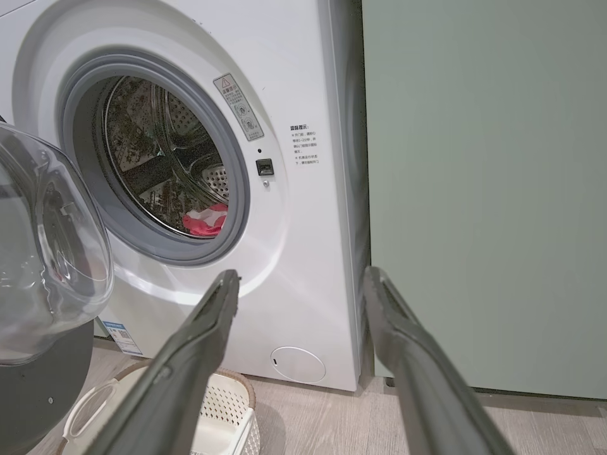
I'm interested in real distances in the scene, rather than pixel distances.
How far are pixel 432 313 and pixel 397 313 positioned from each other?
42.8cm

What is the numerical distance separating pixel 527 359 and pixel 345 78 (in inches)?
19.13

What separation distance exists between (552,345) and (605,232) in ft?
0.637

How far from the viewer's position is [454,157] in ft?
1.132

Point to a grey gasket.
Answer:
[238,208]

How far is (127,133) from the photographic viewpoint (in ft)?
2.233

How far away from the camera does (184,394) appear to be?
0.209ft

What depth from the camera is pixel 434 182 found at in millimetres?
364

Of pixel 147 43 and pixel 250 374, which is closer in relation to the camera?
pixel 147 43

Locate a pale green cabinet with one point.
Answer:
[527, 190]

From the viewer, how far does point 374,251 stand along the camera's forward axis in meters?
0.430

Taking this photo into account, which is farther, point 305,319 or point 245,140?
point 305,319

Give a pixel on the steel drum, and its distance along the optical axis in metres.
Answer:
(165, 158), 0.772 metres

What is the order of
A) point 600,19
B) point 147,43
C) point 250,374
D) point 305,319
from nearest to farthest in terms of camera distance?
point 600,19 < point 147,43 < point 305,319 < point 250,374

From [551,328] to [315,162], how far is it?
40.3 centimetres

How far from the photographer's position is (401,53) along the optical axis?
12.05 inches

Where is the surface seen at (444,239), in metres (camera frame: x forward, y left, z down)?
(0.398, -0.180, 0.016)

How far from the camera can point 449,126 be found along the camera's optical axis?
1.084 feet

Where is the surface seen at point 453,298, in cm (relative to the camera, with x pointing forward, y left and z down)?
(44.0, -21.3, 10.1)

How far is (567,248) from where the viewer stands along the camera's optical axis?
1.207 ft
